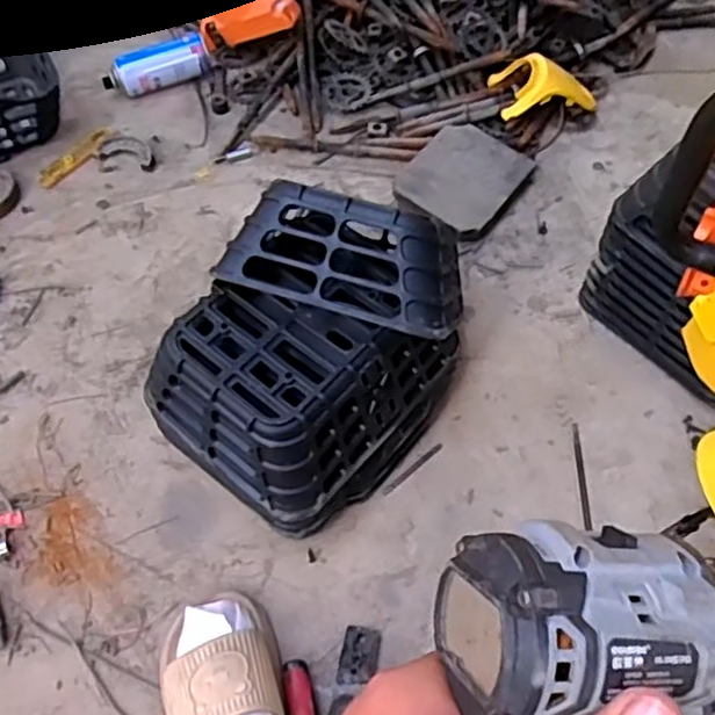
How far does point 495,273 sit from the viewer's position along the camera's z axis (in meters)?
1.105

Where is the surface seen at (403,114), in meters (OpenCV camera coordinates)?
(0.078, -0.416, 1.265)

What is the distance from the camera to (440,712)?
22.8 cm

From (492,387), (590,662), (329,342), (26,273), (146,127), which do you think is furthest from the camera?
(146,127)

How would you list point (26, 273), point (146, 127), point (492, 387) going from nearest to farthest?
point (492, 387)
point (26, 273)
point (146, 127)

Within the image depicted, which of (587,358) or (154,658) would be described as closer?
(154,658)

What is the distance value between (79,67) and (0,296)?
1.896ft

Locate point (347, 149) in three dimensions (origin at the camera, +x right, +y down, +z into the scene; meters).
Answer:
(-0.017, -0.349, 1.240)

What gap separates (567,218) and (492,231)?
125mm

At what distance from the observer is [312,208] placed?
2.551 ft

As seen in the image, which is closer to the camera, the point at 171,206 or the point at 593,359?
the point at 593,359

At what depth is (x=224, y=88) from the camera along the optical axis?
132.2cm

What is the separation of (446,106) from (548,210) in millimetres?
259

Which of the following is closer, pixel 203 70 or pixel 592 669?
pixel 592 669

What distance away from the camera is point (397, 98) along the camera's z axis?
4.222ft

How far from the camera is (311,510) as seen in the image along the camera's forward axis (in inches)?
31.57

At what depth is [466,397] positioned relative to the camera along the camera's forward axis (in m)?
0.987

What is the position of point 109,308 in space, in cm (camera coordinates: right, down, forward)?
(-36.0, -7.2, 107.2)

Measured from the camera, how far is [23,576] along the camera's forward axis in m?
0.853

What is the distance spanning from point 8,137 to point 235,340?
0.716 metres

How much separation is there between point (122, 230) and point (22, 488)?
1.418ft

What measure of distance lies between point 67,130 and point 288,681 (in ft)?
3.234

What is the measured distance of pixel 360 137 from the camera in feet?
4.084
